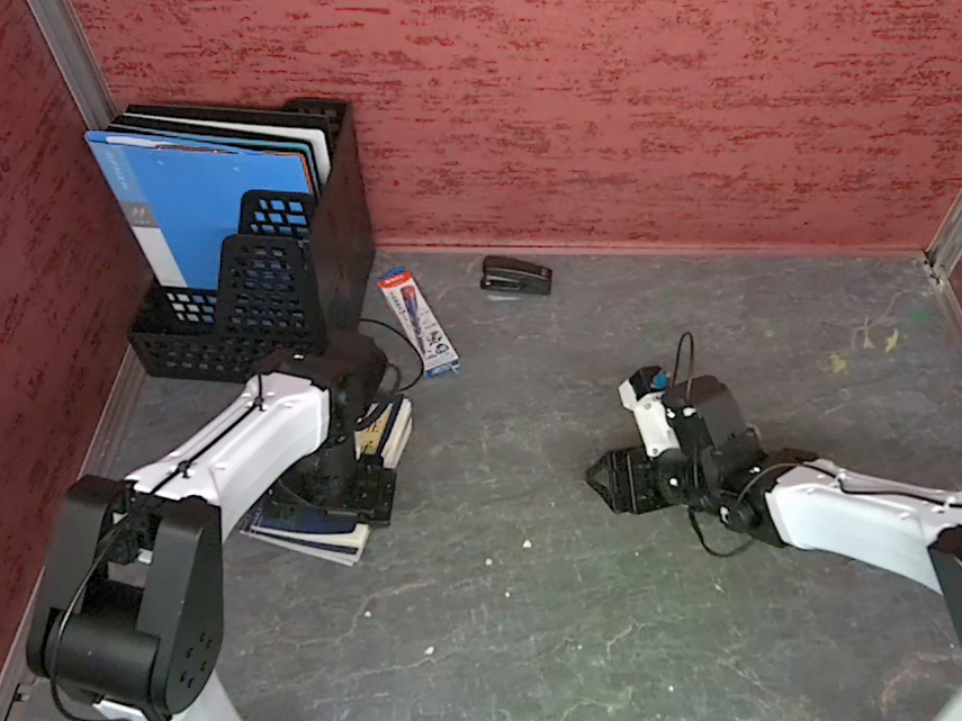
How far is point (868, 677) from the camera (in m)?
0.856
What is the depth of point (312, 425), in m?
0.640
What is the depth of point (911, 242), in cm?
126.1
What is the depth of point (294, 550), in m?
0.896
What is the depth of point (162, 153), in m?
0.898
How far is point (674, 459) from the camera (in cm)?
82.0
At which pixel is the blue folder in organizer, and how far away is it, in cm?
(182, 200), 94.0 cm
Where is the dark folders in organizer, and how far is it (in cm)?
(200, 124), 93.4 cm
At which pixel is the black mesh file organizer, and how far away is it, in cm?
(300, 263), 87.5 cm
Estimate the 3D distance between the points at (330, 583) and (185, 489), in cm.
44.8
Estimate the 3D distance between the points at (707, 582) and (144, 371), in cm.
76.2
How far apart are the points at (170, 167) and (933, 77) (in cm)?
93.0
